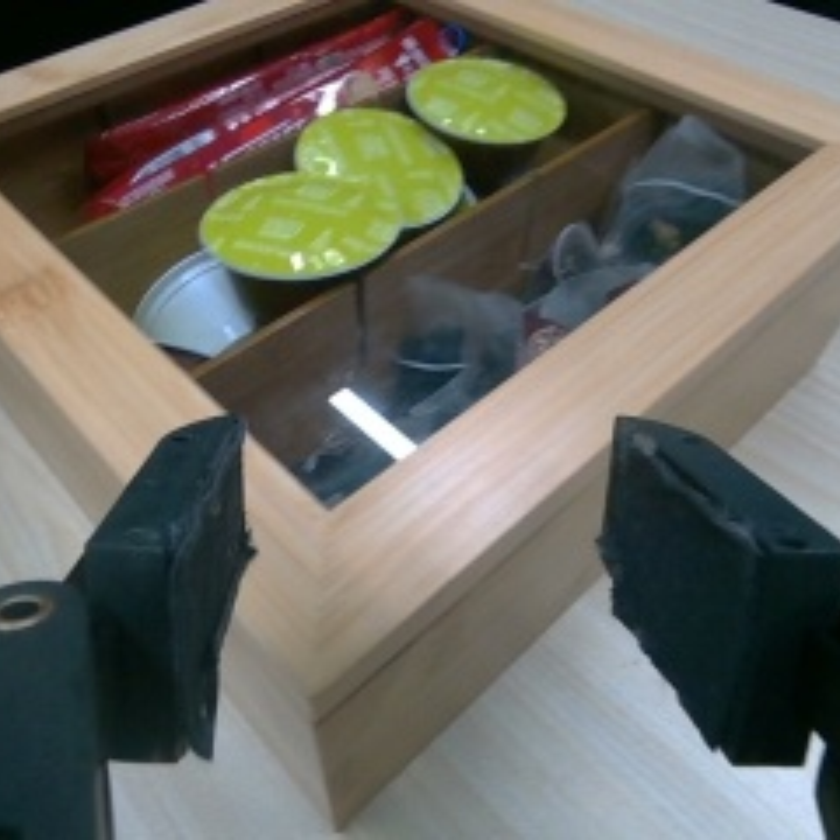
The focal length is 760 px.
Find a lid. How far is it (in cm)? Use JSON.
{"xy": [481, 99], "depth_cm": 25.4}
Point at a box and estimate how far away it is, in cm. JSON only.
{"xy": [414, 579], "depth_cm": 12.5}
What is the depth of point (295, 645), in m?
0.118
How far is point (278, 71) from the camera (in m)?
0.275
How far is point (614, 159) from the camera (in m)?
0.246
